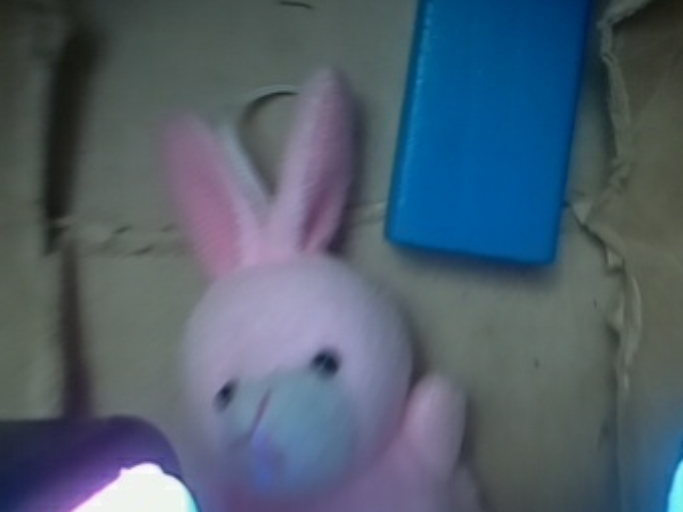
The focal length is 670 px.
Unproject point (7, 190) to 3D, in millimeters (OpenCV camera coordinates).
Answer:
(-63, -12, 129)

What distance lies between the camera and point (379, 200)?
123mm

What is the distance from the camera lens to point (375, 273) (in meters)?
0.124

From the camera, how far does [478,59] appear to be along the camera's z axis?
111 millimetres

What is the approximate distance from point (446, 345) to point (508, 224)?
0.090 ft

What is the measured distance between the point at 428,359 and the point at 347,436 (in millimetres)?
30

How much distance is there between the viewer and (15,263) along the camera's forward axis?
0.425 feet

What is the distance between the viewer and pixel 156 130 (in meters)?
0.127

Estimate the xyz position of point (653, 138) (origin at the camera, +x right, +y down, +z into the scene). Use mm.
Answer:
(58, -22, 119)

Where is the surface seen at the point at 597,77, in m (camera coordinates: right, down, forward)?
(0.047, -0.033, 0.117)

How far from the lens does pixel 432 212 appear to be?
0.364 ft

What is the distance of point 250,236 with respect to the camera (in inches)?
4.50

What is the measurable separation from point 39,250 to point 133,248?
1.8 centimetres

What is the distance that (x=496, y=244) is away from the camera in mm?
111

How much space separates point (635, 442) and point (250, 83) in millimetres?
100

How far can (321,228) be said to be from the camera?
11.6cm
